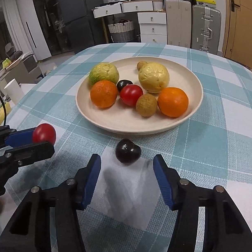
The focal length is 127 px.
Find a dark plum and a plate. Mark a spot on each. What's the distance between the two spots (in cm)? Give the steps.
Dark plum: pixel (127, 151), depth ≈ 11.9 cm
Plate: pixel (192, 83), depth ≈ 17.7 cm
Gap in the image plane ≈ 14.2 cm
Depth gap = 17.7 - 11.9 = 5.8 cm
Total distance = √(gap in the image plane² + depth gap²) = √(14.2² + 5.8²) = 15.3 cm
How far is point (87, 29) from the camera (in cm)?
137.7
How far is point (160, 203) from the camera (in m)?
0.10
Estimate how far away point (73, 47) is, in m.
1.71
